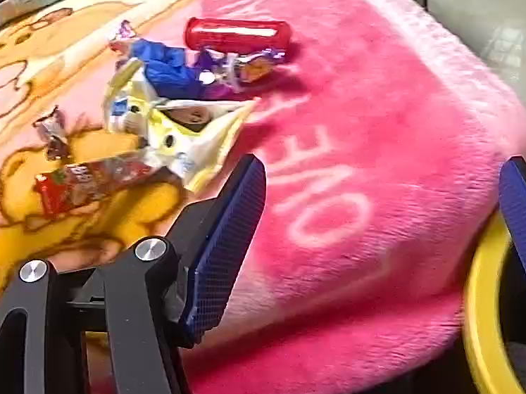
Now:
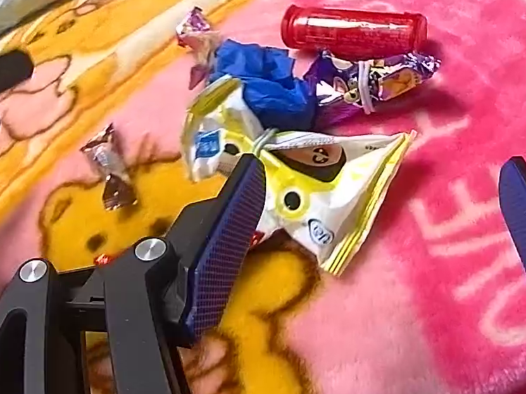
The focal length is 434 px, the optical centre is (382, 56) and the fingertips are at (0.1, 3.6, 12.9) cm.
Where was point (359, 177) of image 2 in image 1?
[216, 129]
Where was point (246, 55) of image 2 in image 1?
[151, 49]
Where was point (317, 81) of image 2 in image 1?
[202, 69]
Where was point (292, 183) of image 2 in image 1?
[170, 129]
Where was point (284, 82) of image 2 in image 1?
[177, 67]
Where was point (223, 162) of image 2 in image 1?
[128, 119]
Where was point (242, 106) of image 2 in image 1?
[143, 79]
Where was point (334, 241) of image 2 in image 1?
[195, 169]
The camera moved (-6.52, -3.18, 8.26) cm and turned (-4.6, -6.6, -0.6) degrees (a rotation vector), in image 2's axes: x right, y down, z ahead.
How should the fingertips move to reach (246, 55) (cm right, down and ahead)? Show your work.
Match in image 1: (151, 49)
Lens distortion: noticeable, but triangulation still works here
Corrected for the turn = (151, 49) rotated by (4.6, 6.6, 0.6) degrees = (211, 13)
Shift in y = 13 − 55 = -42 px
Pixels from centre = 13 − 56 = -43 px
Depth = (focal length × move down − pixels from centre × move ahead) ÷ shift = (434 × (-3.18) − (-43) × 8.26) ÷ (-42) = (-1380.12 − (-355.18)) ÷ (-42) = -1024.94 ÷ (-42) = 24.4 cm
Right of the camera ≈ -7.9 cm
Down from the camera ≈ 0.0 cm
From the fingertips = (right, down, depth) − fingertips = (-7.9, 0.0, 24.4) − (0.1, 3.6, 12.9) = (-8.0, -3.6, 11.5) cm
Is that point where the fingertips would close? no
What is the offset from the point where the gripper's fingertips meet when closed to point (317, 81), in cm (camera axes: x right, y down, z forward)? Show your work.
Match in image 1: (202, 69)
Lens distortion: too large to triangulate
Depth ≈ 24.6 cm
Right of the camera = (x − centre x) × depth ÷ focal length = (317 − 382) × 24.6 ÷ 434 = -3.7 cm
Down from the camera = (y − centre y) × depth ÷ focal length = (81 − 56) × 24.6 ÷ 434 = 1.4 cm
From the fingertips = (right, down, depth) − fingertips = (-3.7, 1.4, 24.6) − (0.1, 3.6, 12.9) = (-3.8, -2.2, 11.7) cm
Is that point where the fingertips would close? no
